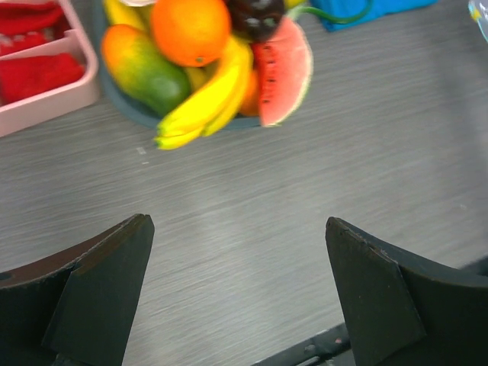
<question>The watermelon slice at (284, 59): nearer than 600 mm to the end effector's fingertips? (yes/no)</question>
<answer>Yes.</answer>
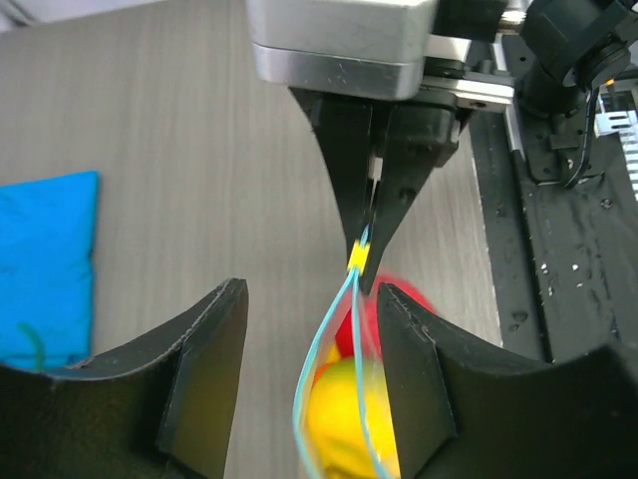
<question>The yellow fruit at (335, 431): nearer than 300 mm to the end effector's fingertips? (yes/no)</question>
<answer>Yes.</answer>
